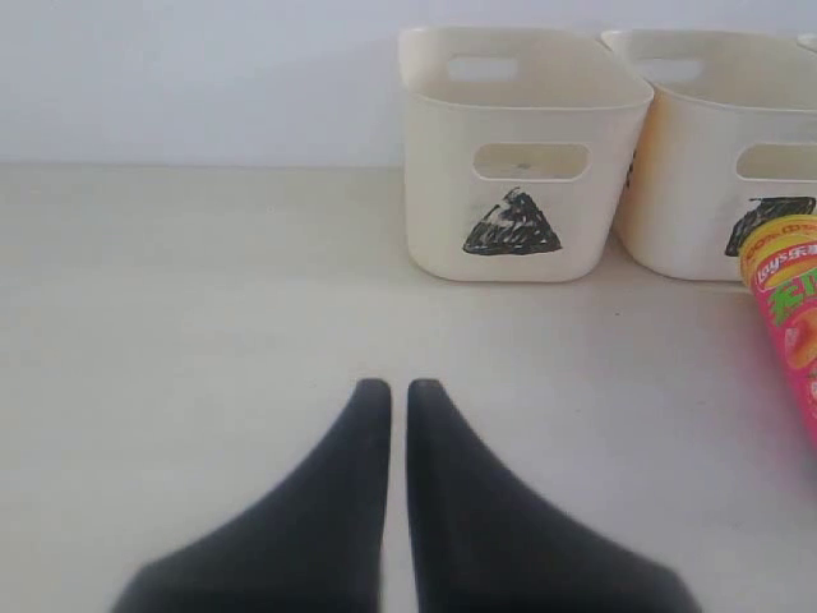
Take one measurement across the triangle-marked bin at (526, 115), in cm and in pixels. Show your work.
Real span: about 15.3 cm
Opposite edges: (405, 154), (631, 154)
Apparent span = 631 - 405 = 226 px
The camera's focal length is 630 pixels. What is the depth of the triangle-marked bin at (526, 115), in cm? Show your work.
Distance from the camera = focal length * real span / apparent span = 630 * 15.3 / 226 = 42.7 cm
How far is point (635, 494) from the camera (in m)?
0.32
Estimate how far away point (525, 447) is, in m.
0.34
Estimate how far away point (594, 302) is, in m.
0.46
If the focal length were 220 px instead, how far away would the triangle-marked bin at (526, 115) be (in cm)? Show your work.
Distance from the camera = focal length * real span / apparent span = 220 * 15.3 / 226 = 14.9 cm
